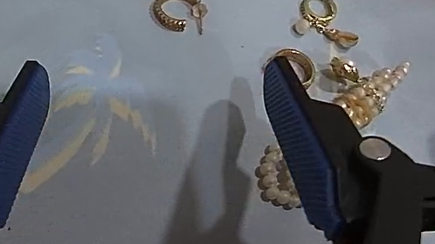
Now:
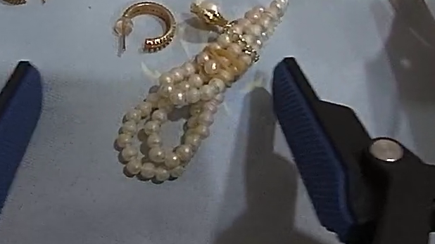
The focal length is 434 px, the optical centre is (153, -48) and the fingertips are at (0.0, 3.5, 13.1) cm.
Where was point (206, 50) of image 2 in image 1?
[342, 99]
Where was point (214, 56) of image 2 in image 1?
[351, 105]
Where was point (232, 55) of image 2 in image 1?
[366, 106]
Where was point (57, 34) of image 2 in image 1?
[212, 66]
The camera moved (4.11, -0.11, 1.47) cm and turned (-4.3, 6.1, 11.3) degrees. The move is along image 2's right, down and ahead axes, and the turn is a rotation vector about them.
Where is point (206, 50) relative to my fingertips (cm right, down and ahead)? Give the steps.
In image 1: (342, 99)
Lens distortion: too large to triangulate
Estimated depth ≈ 12.3 cm
Right of the camera = (x − centre x) × depth ÷ focal length = (206 − 153) × 12.3 ÷ 434 = 1.5 cm
Down from the camera = (y − centre y) × depth ÷ focal length = (50 − (-48)) × 12.3 ÷ 434 = 2.8 cm
From the fingertips = (right, down, depth) − fingertips = (1.5, 2.8, 12.3) − (0.0, 3.5, 13.1) = (1.5, -0.7, -0.8) cm
Between the fingers? yes
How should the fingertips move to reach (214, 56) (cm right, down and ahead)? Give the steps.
In image 1: (351, 105)
Lens distortion: too large to triangulate
Estimated depth ≈ 12.0 cm
Right of the camera = (x − centre x) × depth ÷ focal length = (214 − 153) × 12.0 ÷ 434 = 1.7 cm
Down from the camera = (y − centre y) × depth ÷ focal length = (56 − (-48)) × 12.0 ÷ 434 = 2.9 cm
From the fingertips = (right, down, depth) − fingertips = (1.7, 2.9, 12.0) − (0.0, 3.5, 13.1) = (1.7, -0.6, -1.1) cm
Between the fingers? yes
